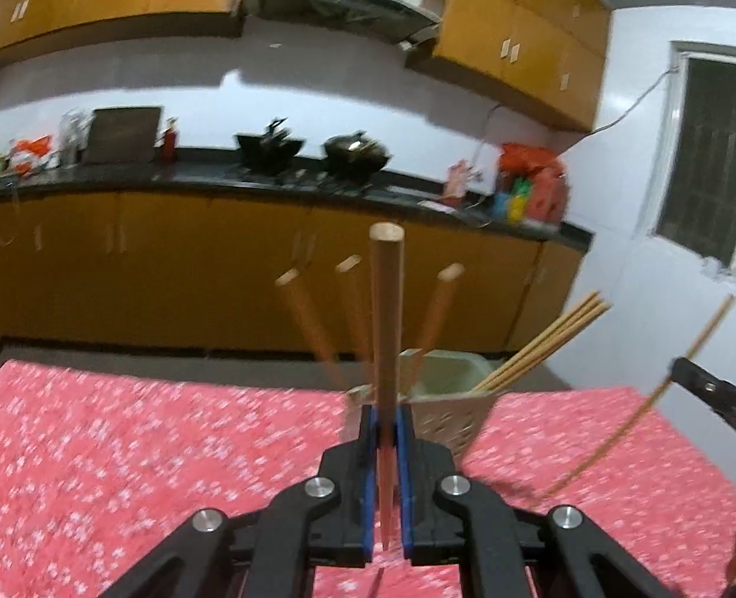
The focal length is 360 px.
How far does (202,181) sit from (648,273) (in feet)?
6.76

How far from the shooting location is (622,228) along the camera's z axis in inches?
62.99

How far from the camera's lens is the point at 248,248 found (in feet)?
4.38

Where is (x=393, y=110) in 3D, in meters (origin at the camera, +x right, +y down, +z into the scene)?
(0.127, -1.035, 1.797)

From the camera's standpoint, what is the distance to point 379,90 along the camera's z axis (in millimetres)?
1730

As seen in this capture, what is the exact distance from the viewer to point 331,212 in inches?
54.06

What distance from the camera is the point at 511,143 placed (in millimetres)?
2041

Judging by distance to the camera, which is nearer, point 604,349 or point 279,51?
point 279,51

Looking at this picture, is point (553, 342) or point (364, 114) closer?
point (553, 342)

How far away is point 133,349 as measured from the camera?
1.40m

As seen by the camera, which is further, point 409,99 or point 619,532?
point 409,99

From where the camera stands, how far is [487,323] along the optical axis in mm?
1833

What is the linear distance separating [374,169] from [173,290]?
3.318ft

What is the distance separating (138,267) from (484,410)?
54.21 inches

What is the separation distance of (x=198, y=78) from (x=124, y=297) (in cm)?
113.1

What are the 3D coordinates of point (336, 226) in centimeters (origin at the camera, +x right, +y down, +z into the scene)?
(-12.5, -28.2, 140.0)

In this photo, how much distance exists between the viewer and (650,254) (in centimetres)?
142.8

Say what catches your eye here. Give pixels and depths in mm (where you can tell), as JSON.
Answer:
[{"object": "red floral tablecloth", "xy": [121, 444], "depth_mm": 301}, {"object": "pale perforated holder", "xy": [440, 408], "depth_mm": 282}, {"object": "wooden chopstick", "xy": [385, 320]}]
